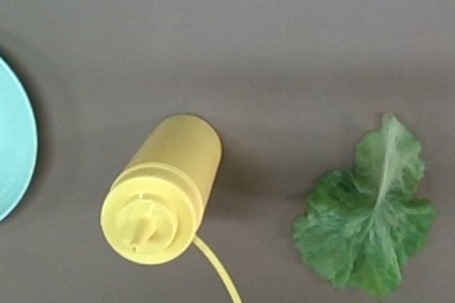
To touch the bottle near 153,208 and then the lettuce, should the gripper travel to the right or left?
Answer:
Right
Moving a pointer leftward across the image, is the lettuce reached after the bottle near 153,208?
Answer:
No
